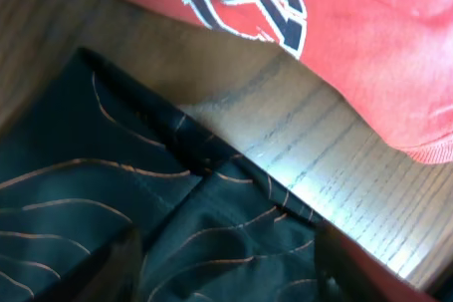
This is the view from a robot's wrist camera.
Q: Camera view: the black cloth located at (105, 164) left or right of the gripper?
A: Left
Q: Right or left: which way to slide the gripper toward the red garment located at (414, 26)?
A: Right
Q: How far ahead of the fingertips is the red garment, measured along the gripper's pointing direction?
A: 75 mm
Q: Compute the up-down displacement of the red garment from the gripper's pointing axis in the tool frame.
A: 54 mm up
